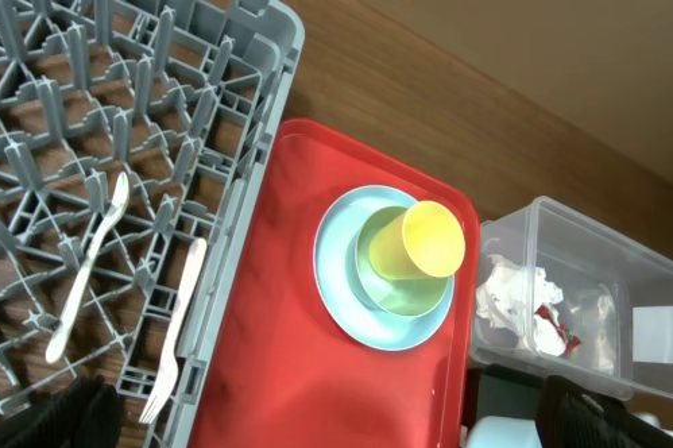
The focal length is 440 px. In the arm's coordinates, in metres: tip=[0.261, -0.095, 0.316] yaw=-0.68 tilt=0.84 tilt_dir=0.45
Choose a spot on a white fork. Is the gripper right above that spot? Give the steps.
White fork: pixel (167, 375)
Spot straight below the gripper: (166, 373)
Offset right in the picture ≈ 0.001 m
Offset up in the picture ≈ -0.002 m
Picture right, in the arm's axes = (cos(yaw), sin(yaw)) = (cos(-0.68), sin(-0.68)) = (0.778, -0.629)
Picture up, in the arm's axes = (-sin(yaw), cos(yaw)) = (0.629, 0.778)
Move = offset right × picture right + offset up × picture up = 0.001 × (0.778, -0.629) + (-0.002) × (0.629, 0.778) = (0.000, -0.002) m
Goal = tip + move = (0.261, -0.095) + (0.000, -0.002) = (0.261, -0.097) m
Distance to move = √(0.000² + (-0.002)²) = 0.002 m
Lined up (within 0.02 m)? 0.002 < 0.02, so yes
